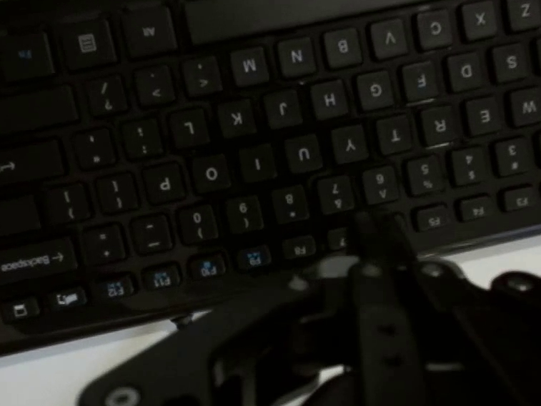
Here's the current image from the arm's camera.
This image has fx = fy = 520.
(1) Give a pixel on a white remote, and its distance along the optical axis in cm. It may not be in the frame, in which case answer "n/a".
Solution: n/a
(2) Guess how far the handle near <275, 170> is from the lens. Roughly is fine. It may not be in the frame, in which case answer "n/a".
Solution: n/a
(3) Can you tell how far the spot at pixel <367, 327> is from the camera? Roughly is fine.
Solution: 10 cm
(4) Quick one: depth of the keyboard near <213, 108>? Roughly is fine. It may not be in the frame, in which case answer "n/a".
Solution: 21 cm
